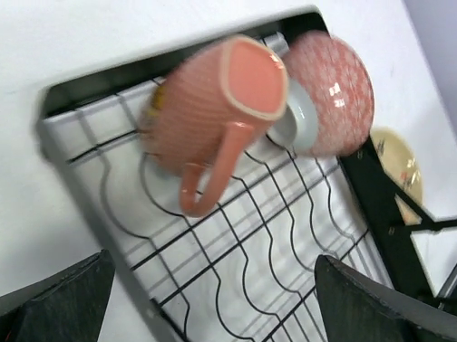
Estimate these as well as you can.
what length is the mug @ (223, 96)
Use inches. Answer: 4.4 inches
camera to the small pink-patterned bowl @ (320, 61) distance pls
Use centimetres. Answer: 28.8 centimetres
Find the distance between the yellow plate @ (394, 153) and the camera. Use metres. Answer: 0.510 metres
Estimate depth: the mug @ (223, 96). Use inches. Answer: 8.0 inches
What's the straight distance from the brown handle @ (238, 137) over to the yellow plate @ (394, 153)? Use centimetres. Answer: 37.9 centimetres
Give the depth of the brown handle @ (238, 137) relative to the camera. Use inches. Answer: 8.6 inches
